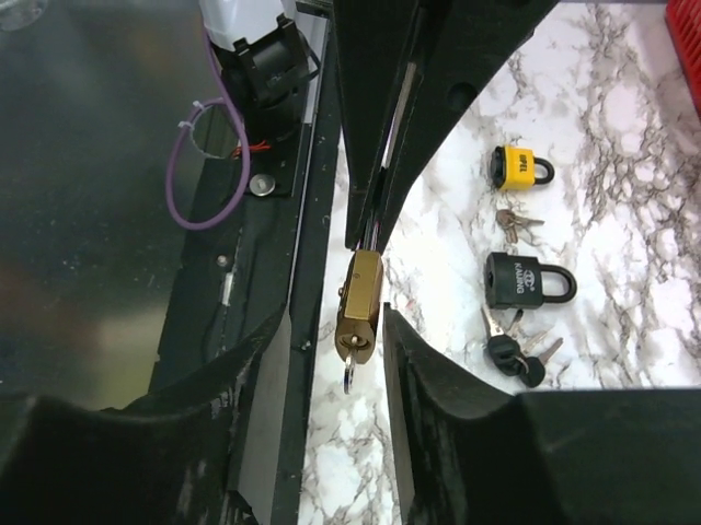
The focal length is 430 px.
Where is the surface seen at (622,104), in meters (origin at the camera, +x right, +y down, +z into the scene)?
(0.339, -0.202, 0.536)

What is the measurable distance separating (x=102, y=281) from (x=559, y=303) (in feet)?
1.578

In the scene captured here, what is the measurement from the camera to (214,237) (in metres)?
0.479

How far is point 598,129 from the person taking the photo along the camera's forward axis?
0.522m

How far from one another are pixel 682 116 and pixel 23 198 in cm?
81.1

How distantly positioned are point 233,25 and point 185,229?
0.222 m

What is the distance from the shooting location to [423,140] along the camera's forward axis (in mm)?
133

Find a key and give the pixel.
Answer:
(348, 377)

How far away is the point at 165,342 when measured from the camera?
43.5 cm

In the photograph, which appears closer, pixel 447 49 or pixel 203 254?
pixel 447 49

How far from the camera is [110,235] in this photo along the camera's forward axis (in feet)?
1.600

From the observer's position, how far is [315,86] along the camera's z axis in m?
0.568

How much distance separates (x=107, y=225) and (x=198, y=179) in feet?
0.379

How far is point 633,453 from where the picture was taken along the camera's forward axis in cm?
3.1

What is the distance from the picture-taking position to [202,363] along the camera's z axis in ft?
1.394

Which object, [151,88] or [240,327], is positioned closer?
[240,327]

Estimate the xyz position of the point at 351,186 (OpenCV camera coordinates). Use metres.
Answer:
(-0.001, -0.028, 0.152)

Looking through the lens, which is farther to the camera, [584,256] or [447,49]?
[584,256]
